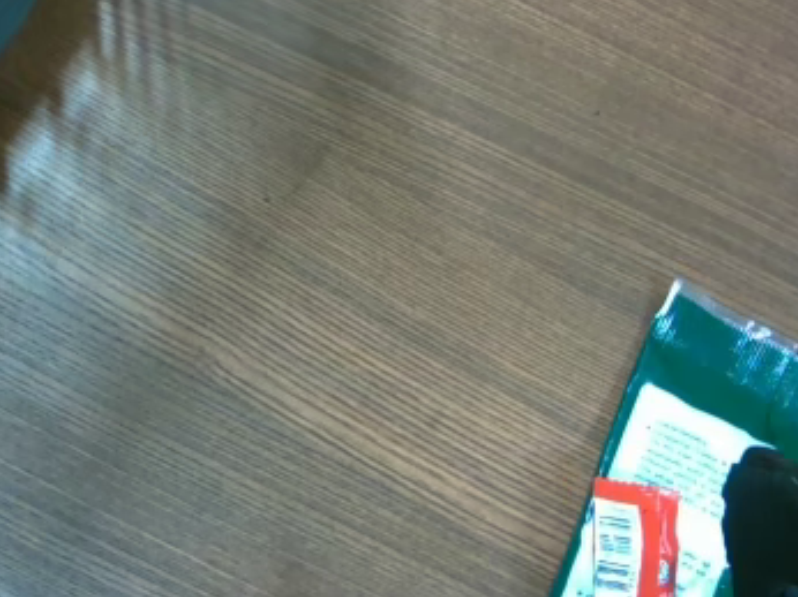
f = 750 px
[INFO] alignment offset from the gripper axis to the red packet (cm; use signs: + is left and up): -10.8, -15.2
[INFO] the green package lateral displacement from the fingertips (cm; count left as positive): -15.4
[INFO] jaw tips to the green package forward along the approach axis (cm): 16.5
